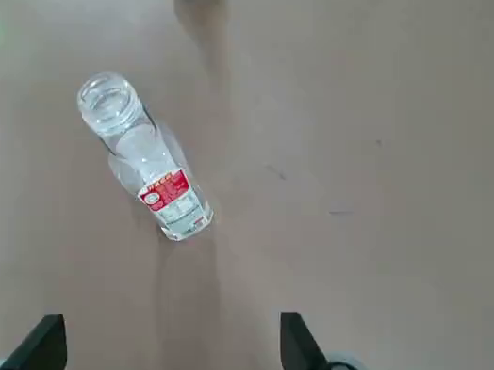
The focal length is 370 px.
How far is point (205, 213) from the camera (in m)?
0.383
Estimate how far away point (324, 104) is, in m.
0.447
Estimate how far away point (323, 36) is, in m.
0.510
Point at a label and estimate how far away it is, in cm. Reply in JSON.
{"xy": [169, 197], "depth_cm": 31.9}
